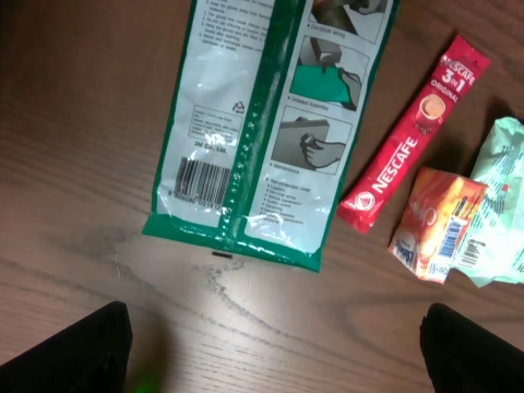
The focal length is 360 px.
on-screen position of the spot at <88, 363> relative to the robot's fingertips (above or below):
below
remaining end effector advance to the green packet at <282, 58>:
18 cm
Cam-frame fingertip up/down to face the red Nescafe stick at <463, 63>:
up
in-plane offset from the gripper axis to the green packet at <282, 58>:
right: 1 cm / up: 5 cm
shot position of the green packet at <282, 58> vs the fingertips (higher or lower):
higher
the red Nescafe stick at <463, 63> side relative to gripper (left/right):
right
